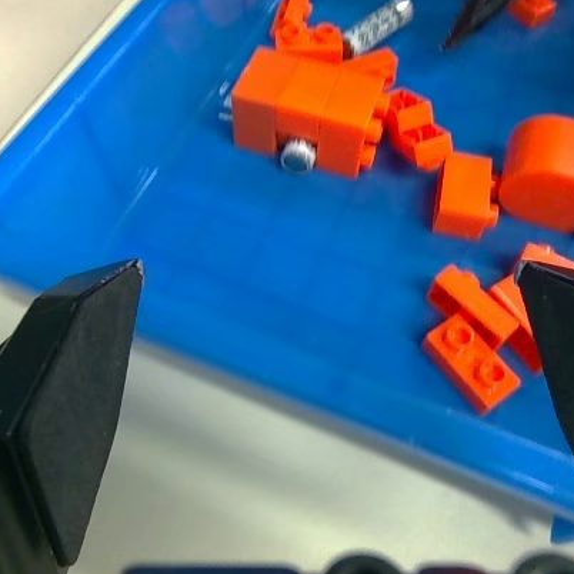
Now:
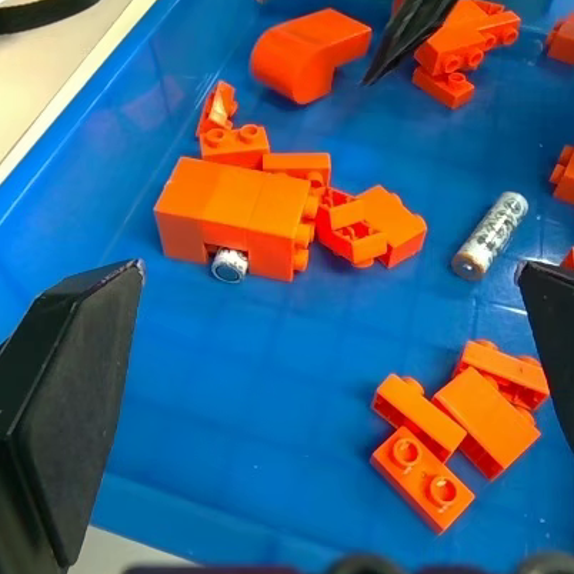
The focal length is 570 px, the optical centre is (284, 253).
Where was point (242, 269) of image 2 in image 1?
[310, 160]
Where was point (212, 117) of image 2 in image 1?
[287, 15]
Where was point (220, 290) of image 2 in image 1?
[288, 178]
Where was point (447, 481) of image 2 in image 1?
[496, 366]
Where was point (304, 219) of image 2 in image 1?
[376, 115]
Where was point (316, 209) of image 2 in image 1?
[387, 108]
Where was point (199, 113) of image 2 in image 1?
[275, 10]
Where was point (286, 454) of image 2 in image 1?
[342, 331]
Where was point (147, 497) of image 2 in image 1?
[226, 328]
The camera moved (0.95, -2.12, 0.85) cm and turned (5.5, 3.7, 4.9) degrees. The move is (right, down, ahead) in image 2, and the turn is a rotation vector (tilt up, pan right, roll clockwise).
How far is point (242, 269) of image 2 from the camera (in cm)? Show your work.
Match in image 1: (310, 160)
Lens distortion: small
Without the rotation = (310, 160) rotated by (-5.5, -3.7, -4.9) degrees = (267, 215)
Disparity in y = 215 - 269 = -54 px
Pixels from centre = 215 - 253 = -38 px
Depth = (focal length × move down - pixels from centre × move ahead) / disparity = (570 × (-2.12) - (-38) × 0.85) / (-54) = (-1208.4 - (-32.3)) / (-54) = -1176.1 / (-54) = 21.8 cm
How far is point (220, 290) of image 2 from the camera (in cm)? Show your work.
Match in image 1: (288, 178)
Lens distortion: small
Without the rotation = (288, 178) rotated by (-5.5, -3.7, -4.9) degrees = (247, 235)
Disparity in y = 235 - 290 = -55 px
Pixels from centre = 235 - 253 = -18 px
Depth = (focal length × move down - pixels from centre × move ahead) / disparity = (570 × (-2.12) - (-18) × 0.85) / (-55) = (-1208.4 - (-15.3)) / (-55) = -1193.1 / (-55) = 21.7 cm
